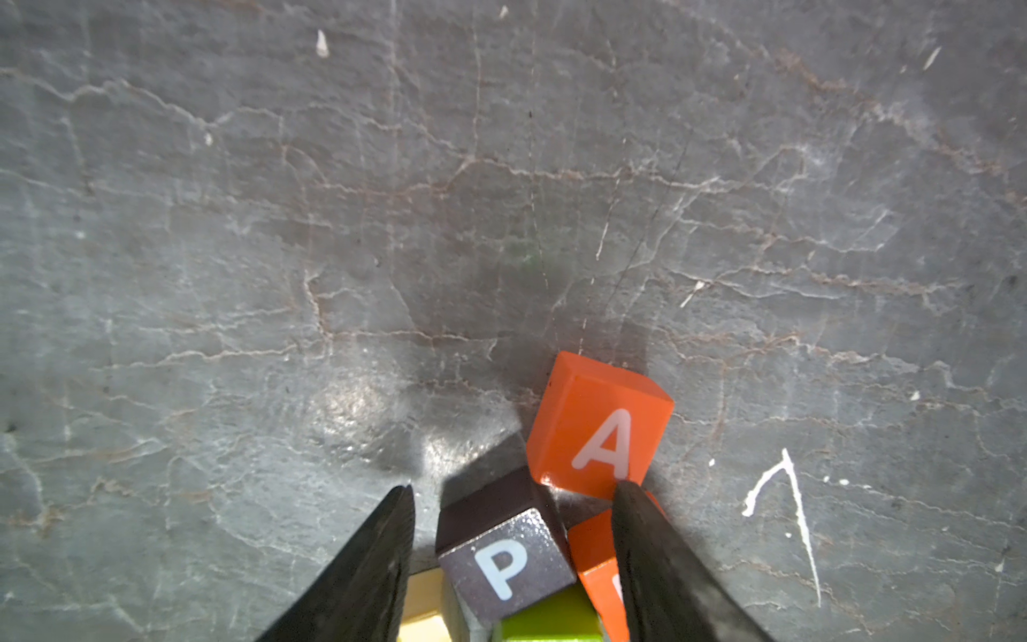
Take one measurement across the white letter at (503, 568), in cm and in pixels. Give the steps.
True size ≈ 1.3 cm
Edge pixels: (487, 579), (526, 554)
Size in pixels = √((526 - 487)² + (579 - 554)²) = 46 px
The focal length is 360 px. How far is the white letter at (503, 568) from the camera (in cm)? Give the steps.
Depth = focal length · true size / size in pixels = 360 · 1.3 / 46 = 10.2 cm
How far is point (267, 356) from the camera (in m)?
0.093
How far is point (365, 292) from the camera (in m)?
0.092
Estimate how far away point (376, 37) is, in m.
0.080
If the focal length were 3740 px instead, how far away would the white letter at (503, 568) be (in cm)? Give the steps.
Depth = focal length · true size / size in pixels = 3740 · 1.3 / 46 = 105.7 cm
